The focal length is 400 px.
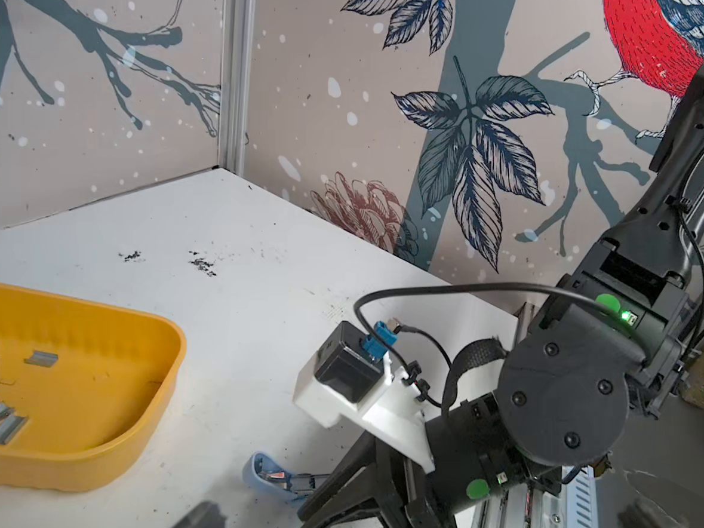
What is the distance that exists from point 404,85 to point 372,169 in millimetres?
166

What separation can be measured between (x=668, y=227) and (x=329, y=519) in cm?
28.9

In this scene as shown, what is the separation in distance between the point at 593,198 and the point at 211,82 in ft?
2.512

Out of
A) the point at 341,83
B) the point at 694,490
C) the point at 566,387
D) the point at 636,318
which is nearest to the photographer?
the point at 566,387

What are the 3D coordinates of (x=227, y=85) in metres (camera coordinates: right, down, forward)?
(-0.245, -0.341, 0.910)

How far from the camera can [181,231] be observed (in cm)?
72.6

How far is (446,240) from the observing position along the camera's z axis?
0.823m

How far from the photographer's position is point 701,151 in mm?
255

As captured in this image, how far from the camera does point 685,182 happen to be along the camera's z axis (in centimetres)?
25.0

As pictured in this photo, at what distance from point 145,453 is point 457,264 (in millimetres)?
615

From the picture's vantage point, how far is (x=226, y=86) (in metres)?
0.912

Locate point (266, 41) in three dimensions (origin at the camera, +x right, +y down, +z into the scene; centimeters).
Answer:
(-15.6, -40.3, 85.1)

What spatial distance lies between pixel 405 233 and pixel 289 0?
45.1 centimetres

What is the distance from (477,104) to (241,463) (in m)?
0.615

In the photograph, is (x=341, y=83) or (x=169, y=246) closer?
(x=169, y=246)

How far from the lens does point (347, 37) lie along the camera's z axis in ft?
2.491

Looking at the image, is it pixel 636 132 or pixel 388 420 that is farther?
pixel 636 132

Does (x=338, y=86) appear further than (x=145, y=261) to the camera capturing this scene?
Yes

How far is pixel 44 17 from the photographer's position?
0.625 metres

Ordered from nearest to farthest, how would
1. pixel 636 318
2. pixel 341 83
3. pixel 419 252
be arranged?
pixel 636 318, pixel 341 83, pixel 419 252

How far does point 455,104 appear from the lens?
705mm

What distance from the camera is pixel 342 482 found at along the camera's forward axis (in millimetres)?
269

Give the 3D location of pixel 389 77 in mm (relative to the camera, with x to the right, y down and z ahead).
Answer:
(73, -312, 745)
